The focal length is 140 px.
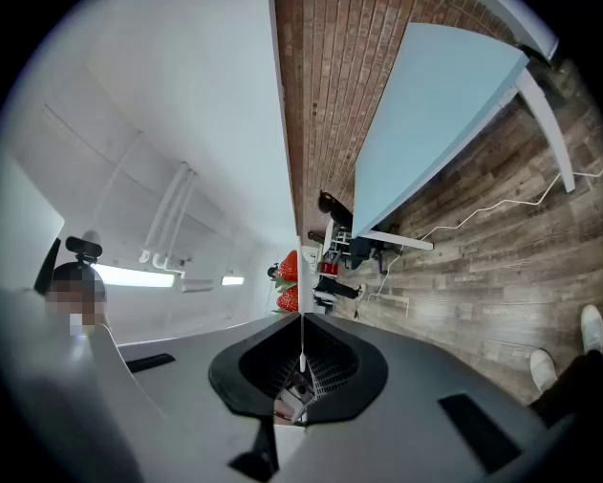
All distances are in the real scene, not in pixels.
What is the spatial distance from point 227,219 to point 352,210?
273.2 cm

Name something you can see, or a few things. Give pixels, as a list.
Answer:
- strawberries (289, 269)
- table (426, 111)

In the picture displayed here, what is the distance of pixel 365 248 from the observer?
154.8 cm

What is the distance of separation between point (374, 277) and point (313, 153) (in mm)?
1849

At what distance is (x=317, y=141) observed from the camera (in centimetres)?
112.9

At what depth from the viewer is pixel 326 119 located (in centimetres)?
90.8

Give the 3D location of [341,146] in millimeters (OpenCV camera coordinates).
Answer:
(359, -853, 1134)

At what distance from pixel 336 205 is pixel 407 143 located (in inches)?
41.46

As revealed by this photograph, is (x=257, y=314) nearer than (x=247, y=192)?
No

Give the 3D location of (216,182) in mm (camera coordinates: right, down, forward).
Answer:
(-1199, -835, 1780)

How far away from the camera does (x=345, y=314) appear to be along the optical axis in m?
2.755

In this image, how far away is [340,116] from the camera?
857mm

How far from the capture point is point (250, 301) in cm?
442.1

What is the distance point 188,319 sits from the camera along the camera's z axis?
2.380 meters

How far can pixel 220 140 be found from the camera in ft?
3.538

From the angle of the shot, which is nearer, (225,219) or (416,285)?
(416,285)

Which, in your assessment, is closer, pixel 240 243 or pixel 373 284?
pixel 373 284

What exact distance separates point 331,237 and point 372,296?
1.112 m
